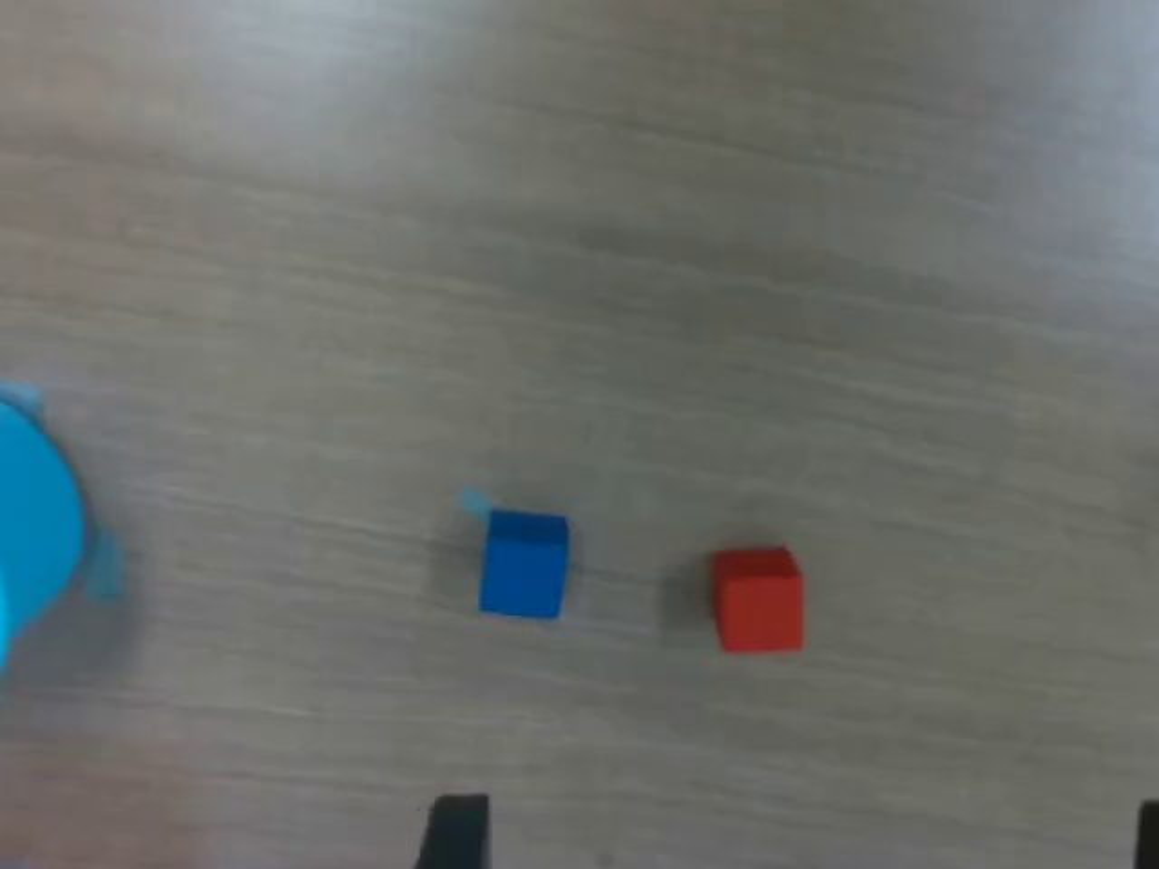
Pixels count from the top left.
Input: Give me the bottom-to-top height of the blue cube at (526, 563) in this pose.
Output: Roughly 2.8 centimetres
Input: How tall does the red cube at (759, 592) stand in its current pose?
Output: Roughly 2.6 centimetres
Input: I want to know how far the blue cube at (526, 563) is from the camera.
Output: Roughly 34.1 centimetres
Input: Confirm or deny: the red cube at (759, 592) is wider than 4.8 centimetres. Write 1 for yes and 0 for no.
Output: 0
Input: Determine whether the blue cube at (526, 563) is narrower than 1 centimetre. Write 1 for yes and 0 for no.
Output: 0
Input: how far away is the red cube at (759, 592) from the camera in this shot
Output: Roughly 34.6 centimetres
